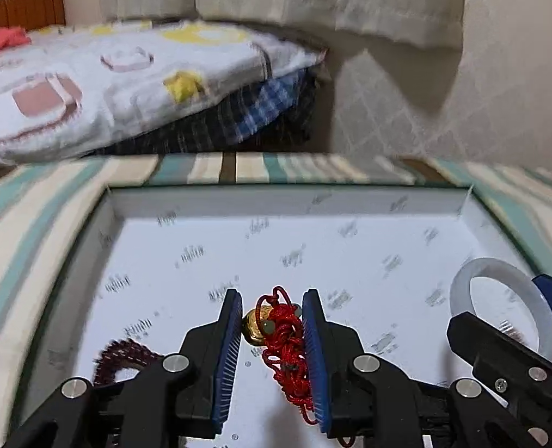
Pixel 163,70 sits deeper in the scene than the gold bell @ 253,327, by 498 mm.
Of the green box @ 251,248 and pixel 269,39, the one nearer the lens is the green box @ 251,248.
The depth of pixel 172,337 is 184 mm.
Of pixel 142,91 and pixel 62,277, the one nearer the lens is pixel 62,277.
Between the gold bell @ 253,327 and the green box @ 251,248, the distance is 134 mm.
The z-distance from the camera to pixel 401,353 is 183 mm.
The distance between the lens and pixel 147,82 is 579 mm.
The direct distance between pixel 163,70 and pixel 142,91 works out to 85 mm.
